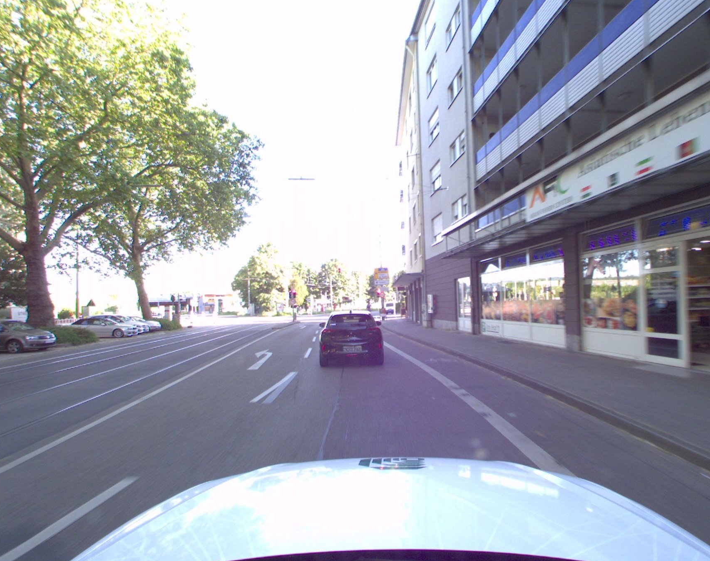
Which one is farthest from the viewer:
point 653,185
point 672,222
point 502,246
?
point 502,246

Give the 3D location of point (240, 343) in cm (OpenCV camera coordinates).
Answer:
(-502, 280, 1831)

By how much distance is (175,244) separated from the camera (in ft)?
128

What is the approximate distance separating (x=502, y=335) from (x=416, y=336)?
4.44m

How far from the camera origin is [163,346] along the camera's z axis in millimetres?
18810

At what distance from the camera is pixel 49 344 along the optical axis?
66.2 feet

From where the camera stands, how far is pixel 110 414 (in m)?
6.36

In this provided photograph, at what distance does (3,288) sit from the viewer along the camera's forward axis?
30.7m

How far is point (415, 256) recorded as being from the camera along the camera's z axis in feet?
98.9

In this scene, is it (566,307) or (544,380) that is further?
(566,307)

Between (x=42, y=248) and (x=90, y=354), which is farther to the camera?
(x=42, y=248)

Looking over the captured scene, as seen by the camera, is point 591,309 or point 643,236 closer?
point 643,236

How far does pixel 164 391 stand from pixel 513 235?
9172 millimetres

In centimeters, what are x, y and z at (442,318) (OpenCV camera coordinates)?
(473, 201, 2088)

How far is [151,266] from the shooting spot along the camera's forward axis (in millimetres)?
35248

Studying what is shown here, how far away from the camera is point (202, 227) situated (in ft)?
135

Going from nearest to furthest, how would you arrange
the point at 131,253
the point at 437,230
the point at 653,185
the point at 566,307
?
the point at 653,185, the point at 566,307, the point at 437,230, the point at 131,253

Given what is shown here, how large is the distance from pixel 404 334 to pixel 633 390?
571 inches

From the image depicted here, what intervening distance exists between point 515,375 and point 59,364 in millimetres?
13564

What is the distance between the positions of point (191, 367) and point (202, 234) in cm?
2873

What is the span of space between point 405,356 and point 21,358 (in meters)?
15.1

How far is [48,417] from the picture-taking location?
6.29 m

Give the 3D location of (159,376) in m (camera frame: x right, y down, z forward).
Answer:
(-4.57, 2.26, 9.81)
